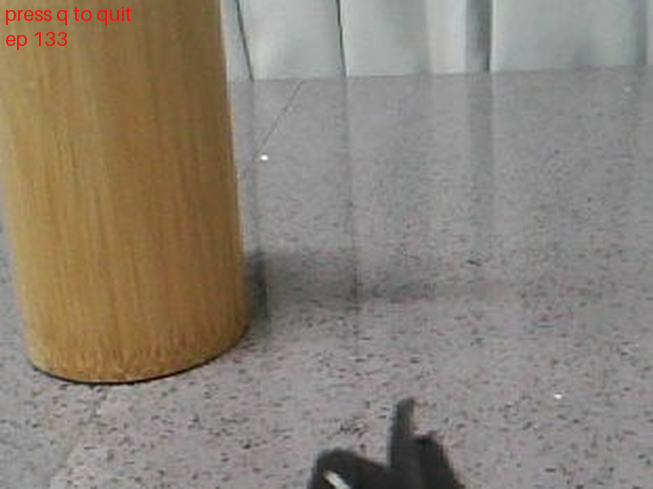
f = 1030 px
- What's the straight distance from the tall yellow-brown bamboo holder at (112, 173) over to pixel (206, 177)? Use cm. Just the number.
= 3.1
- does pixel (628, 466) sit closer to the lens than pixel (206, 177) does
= yes
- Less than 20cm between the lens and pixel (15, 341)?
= no
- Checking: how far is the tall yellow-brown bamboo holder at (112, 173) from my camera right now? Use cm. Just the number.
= 32.5
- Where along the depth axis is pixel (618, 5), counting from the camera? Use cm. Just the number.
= 72.3
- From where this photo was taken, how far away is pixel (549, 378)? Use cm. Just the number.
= 33.7
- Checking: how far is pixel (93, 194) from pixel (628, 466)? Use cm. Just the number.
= 18.0
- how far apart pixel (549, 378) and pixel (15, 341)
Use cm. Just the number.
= 19.7
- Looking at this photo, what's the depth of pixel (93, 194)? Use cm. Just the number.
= 32.7
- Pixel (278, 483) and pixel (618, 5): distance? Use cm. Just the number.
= 53.6
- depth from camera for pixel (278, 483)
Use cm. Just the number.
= 29.3
